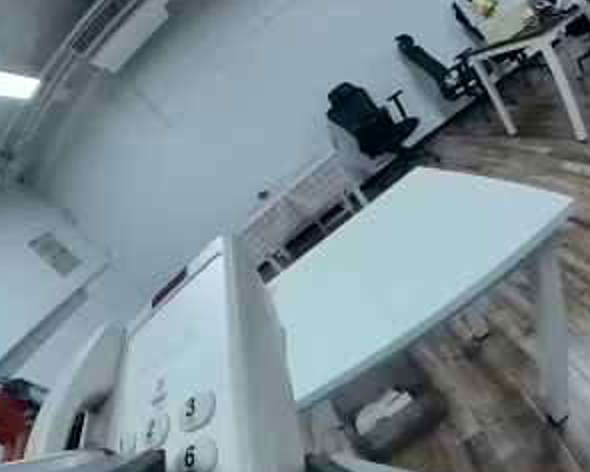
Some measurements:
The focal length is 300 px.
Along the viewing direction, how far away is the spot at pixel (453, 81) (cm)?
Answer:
It's about 310.6 centimetres away.
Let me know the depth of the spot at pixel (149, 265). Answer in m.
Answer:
That's 3.560 metres.
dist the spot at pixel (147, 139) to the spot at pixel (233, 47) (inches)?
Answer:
Straight line: 54.8 inches.
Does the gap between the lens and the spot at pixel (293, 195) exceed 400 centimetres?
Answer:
no
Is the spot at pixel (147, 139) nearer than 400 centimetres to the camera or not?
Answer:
yes
